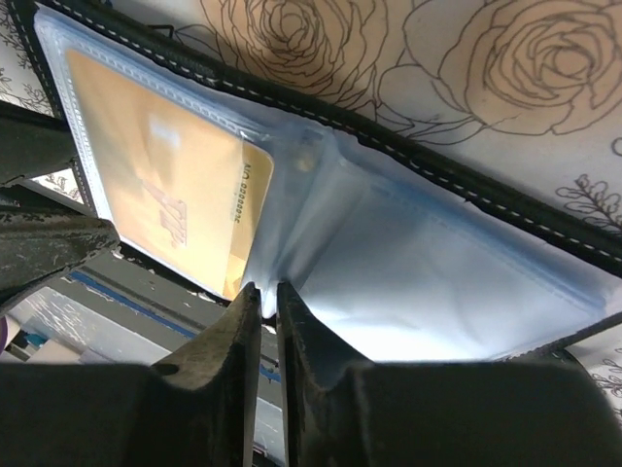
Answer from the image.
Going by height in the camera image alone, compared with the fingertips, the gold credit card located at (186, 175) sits higher.
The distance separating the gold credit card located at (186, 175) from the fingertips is 5.6 centimetres.
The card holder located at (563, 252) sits 9.0 centimetres from the gripper's fingertips.
